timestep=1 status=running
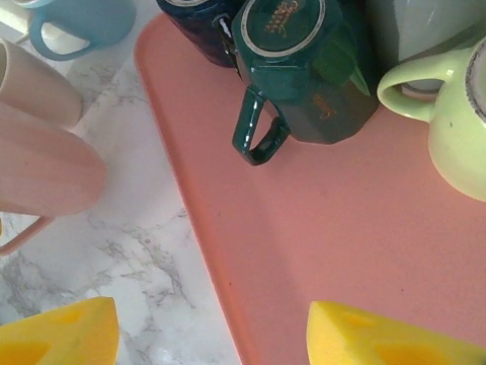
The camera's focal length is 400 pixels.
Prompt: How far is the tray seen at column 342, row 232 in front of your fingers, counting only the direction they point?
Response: 16.9 centimetres

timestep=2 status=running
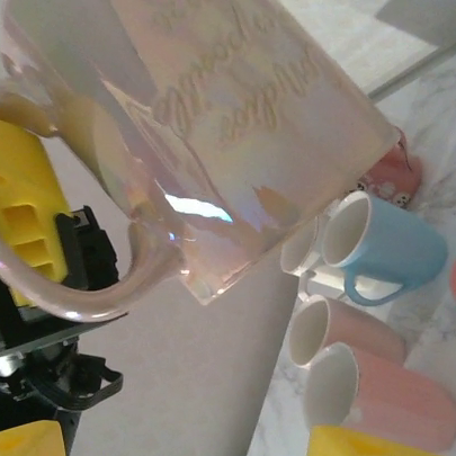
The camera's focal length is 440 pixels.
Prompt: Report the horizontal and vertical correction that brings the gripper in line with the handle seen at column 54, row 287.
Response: Left 3.8 centimetres and up 1.5 centimetres

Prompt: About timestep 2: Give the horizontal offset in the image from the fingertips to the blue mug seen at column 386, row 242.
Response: Right 19.4 centimetres

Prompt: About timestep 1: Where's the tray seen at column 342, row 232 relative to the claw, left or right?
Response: Right

